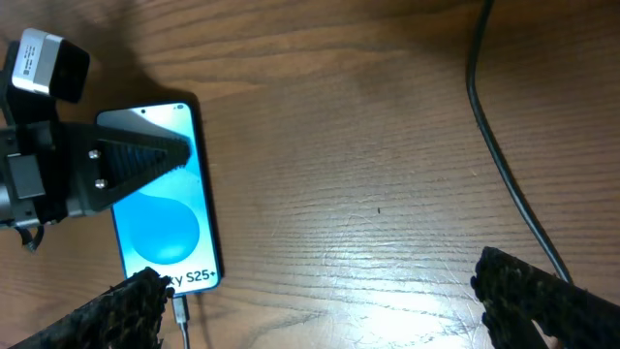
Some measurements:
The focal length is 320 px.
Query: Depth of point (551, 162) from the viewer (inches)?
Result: 7.0 inches
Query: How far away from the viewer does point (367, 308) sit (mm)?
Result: 230 millimetres
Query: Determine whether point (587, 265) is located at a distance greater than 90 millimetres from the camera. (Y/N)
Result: Y
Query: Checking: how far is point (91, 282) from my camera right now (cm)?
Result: 33.3 centimetres
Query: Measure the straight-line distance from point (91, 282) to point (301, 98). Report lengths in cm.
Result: 30.3 centimetres
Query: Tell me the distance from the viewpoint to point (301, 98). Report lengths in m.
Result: 0.225 metres
